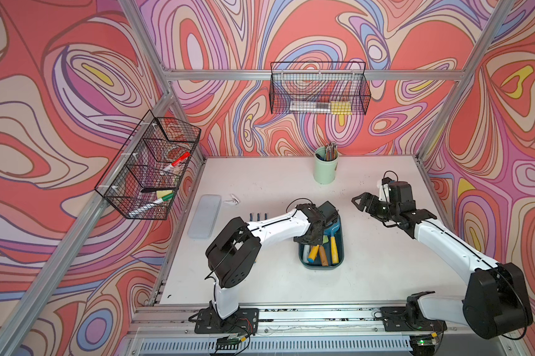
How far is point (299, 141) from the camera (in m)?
1.205
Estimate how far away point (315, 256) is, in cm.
83.2
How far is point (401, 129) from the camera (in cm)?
114.1
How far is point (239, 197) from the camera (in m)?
1.061
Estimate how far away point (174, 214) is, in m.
1.020
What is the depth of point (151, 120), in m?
0.811
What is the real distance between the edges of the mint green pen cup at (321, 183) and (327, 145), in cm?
19.8
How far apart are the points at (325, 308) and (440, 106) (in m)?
0.985
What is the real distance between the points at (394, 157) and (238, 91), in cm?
88.1
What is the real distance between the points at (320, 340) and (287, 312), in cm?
13.5
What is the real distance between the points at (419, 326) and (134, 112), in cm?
114.6
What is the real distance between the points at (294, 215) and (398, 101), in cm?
77.8
